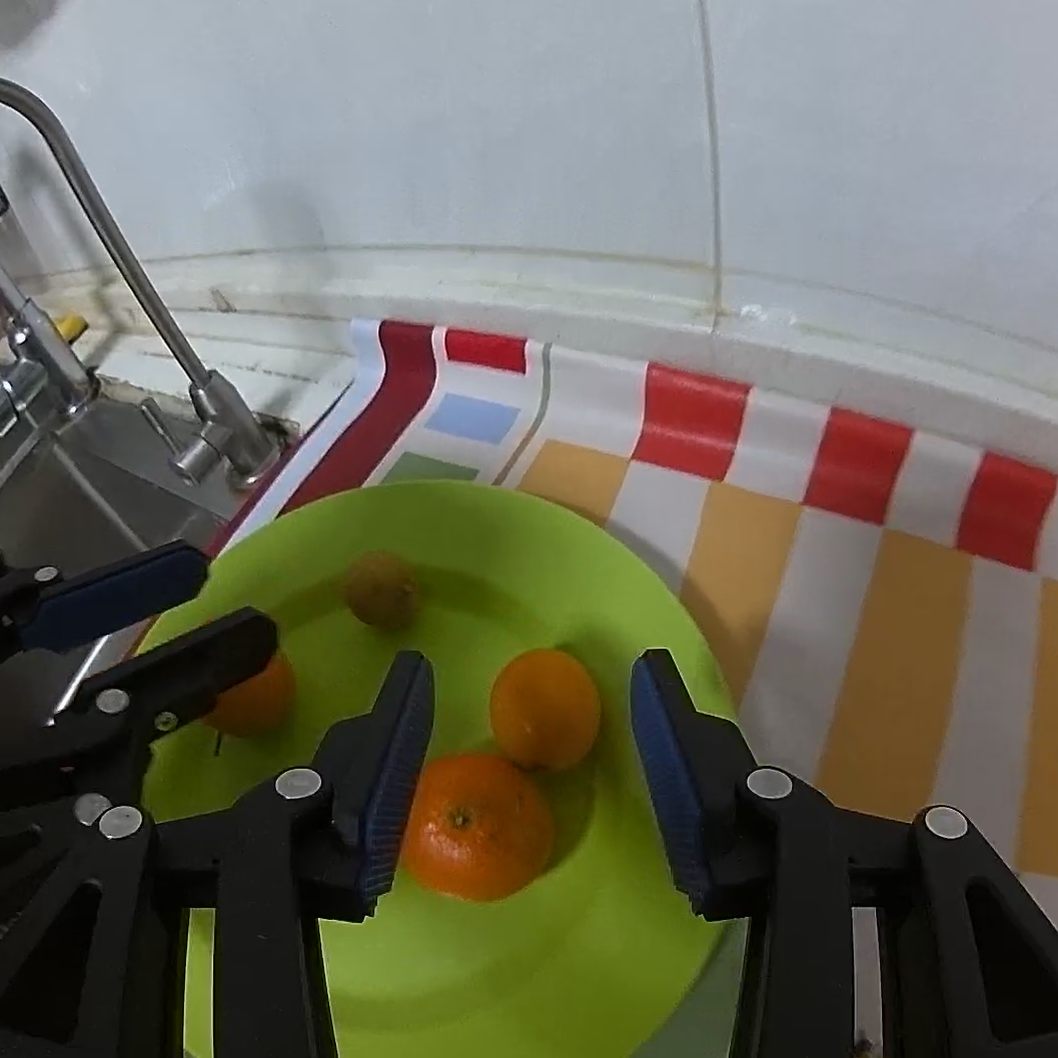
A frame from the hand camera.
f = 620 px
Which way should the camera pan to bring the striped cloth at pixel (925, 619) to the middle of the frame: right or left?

right

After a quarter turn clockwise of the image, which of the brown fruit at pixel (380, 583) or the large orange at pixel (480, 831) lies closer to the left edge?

the large orange

